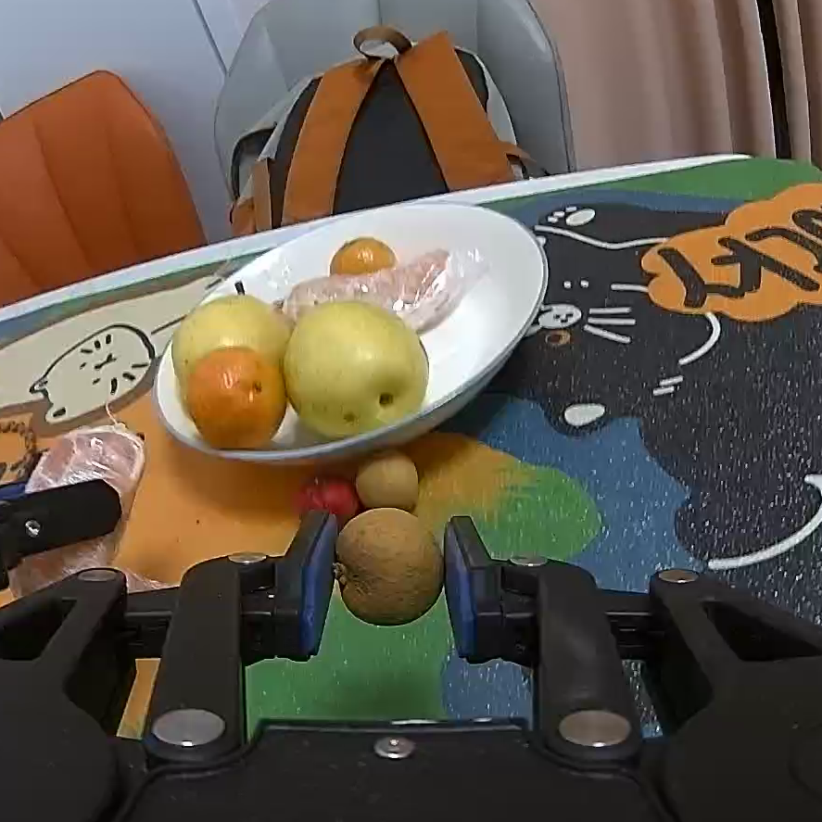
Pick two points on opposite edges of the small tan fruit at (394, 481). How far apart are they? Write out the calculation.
Real size ≈ 2.5 cm
Edges: (355, 478), (419, 483)
Apparent size = √((419 − 355)² + (483 − 478)²) = 64 px
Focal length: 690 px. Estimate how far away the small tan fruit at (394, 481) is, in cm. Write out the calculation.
Distance from the camera = focal length × real size ÷ apparent size = 690 × 2.5 ÷ 64 = 27.0 cm
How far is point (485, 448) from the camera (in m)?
0.289
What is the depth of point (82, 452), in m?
0.216
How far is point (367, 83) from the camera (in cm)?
75.7
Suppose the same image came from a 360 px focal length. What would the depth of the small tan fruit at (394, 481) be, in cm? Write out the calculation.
Distance from the camera = focal length × real size ÷ apparent size = 360 × 2.5 ÷ 64 = 14.1 cm
